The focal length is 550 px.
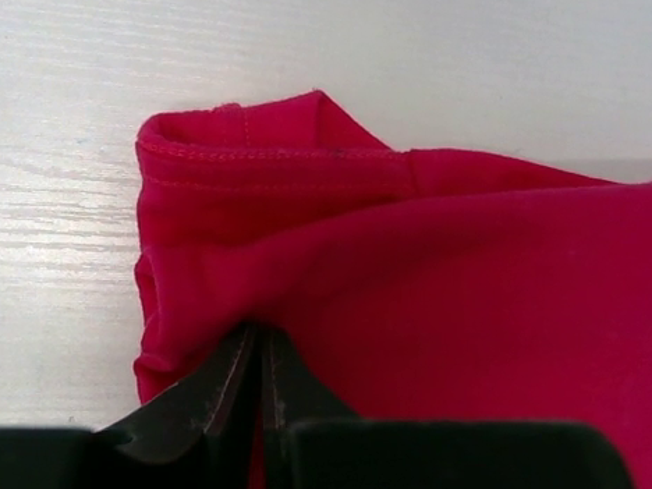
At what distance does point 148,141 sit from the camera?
124 millimetres

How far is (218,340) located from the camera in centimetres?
12.8

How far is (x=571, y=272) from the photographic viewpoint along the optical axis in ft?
0.511

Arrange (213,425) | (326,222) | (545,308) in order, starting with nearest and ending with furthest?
(213,425) < (326,222) < (545,308)

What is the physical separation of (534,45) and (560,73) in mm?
12

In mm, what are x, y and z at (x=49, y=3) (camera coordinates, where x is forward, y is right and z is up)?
(142, -74, 64)

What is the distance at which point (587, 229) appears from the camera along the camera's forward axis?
0.502 feet

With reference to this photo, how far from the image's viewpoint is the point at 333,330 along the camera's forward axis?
145 mm

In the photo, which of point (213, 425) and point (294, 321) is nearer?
point (213, 425)

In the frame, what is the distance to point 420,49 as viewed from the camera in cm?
16.2

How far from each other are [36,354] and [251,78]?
0.317 feet

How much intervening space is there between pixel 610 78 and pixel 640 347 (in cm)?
8.2

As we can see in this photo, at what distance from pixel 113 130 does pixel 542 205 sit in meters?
0.116

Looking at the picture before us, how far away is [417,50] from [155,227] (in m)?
0.091

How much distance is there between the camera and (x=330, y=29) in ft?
0.515

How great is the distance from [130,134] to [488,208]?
9.7 cm

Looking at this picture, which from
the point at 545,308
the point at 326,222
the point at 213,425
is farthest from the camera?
the point at 545,308

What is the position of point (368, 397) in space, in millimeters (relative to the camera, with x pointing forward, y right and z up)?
(150, 12, -42)

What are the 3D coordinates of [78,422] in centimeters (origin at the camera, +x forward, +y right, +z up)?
(14.4, -6.9, -5.0)

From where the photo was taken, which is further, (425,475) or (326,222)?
(326,222)

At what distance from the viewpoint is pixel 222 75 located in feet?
0.496

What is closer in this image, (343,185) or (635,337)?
(343,185)

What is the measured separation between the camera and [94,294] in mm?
145
